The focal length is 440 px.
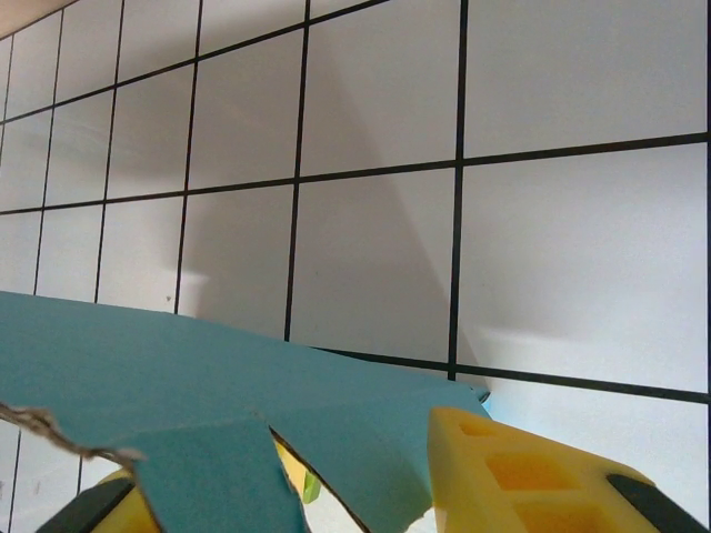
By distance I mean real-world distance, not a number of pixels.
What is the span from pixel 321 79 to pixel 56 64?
1.073ft

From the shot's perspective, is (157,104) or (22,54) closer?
(157,104)

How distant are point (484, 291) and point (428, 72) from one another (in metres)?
0.118

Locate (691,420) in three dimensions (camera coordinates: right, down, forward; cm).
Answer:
(12.7, 5.6, 16.4)

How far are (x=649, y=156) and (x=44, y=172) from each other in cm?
48.5

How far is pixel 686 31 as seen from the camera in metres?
0.175

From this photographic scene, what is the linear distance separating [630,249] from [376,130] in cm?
13.7

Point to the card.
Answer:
(167, 366)

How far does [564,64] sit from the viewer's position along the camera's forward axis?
196mm

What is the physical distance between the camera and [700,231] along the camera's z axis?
0.167 metres

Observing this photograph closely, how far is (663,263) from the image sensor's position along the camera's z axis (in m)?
0.172

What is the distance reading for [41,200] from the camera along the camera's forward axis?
16.36 inches

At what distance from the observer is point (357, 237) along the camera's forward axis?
0.242m

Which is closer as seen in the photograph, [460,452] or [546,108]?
[460,452]

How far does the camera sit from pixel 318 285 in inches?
9.90

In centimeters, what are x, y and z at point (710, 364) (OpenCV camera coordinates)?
(13.3, 3.5, 16.2)

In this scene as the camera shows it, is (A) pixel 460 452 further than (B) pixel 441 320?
No

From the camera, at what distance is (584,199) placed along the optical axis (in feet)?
0.615
